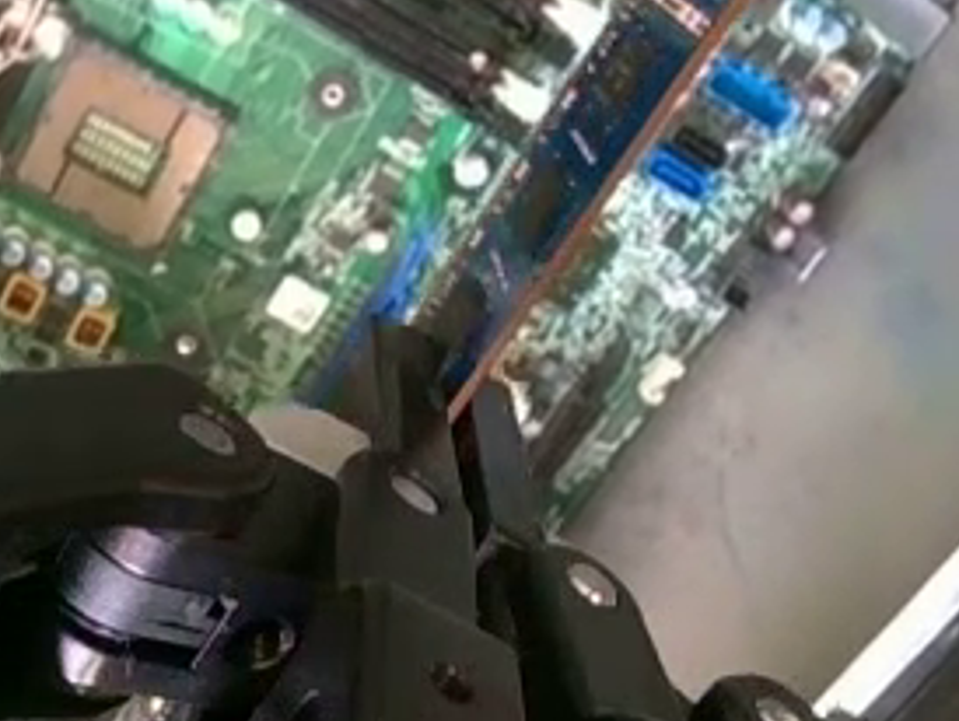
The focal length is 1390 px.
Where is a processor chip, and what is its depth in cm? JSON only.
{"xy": [120, 152], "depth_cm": 33.4}
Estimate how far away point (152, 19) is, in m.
0.320
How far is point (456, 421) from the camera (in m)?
0.147
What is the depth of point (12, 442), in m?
0.097
